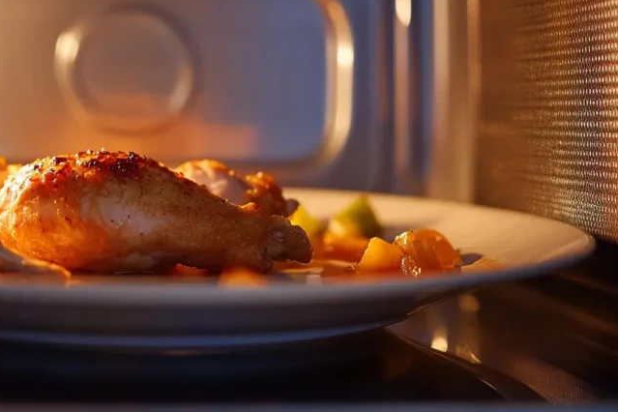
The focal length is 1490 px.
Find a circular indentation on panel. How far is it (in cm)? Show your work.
Pixel: (127, 70)
Edges: (55, 57), (195, 82)
Size in pixels = √((195 − 55)² + (82 − 57)²) = 142 px
Actual size ≈ 6.4 cm
Distance from the camera = focal length × actual size / size in pixels = 1490 × 6.4 / 142 = 67.2 cm
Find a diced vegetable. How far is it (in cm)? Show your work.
Pixel: (426, 252)
Edges: (394, 244), (461, 259)
Size in pixels = √((461 − 394)² + (259 − 244)²) = 69 px
Actual size ≈ 2.3 cm
Distance from the camera = focal length × actual size / size in pixels = 1490 × 2.3 / 69 = 49.7 cm
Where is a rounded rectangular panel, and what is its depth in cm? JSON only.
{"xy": [108, 33], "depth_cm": 66.7}
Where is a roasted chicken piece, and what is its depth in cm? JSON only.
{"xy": [134, 219], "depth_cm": 47.9}
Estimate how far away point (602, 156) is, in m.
0.529
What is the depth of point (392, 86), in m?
0.668
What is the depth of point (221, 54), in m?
0.673
